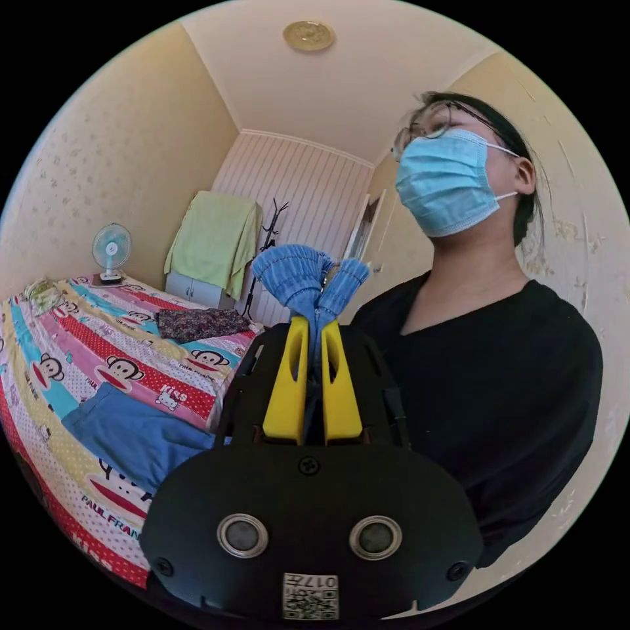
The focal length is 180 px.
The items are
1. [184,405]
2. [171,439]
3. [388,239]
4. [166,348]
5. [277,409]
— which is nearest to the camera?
[277,409]

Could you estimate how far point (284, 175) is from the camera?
1855mm

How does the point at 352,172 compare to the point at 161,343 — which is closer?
the point at 161,343

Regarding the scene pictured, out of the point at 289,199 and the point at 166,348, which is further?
the point at 289,199

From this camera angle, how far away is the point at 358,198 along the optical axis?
205.3 cm

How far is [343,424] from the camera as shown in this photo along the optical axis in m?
0.06

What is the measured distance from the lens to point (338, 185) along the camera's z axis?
198.0cm

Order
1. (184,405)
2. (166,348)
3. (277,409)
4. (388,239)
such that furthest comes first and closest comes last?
(388,239), (166,348), (184,405), (277,409)

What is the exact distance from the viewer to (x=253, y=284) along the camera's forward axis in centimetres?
213.8

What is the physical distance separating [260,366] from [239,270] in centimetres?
216.2

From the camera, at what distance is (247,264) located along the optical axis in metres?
2.05

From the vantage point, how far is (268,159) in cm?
176.0

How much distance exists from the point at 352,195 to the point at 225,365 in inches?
93.85

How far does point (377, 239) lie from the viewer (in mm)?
1337

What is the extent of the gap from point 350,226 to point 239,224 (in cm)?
132.2

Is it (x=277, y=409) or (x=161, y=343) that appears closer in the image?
(x=277, y=409)

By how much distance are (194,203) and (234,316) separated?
65.79 inches

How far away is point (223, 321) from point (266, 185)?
6.123 ft

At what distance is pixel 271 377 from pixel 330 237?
7.673 ft

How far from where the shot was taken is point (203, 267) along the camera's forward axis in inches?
68.59

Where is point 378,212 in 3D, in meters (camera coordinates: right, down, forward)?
(0.541, -0.977, 1.442)

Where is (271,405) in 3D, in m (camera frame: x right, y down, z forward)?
(-0.019, 0.034, 0.069)

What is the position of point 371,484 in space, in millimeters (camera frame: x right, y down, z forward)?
(15, 47, 40)
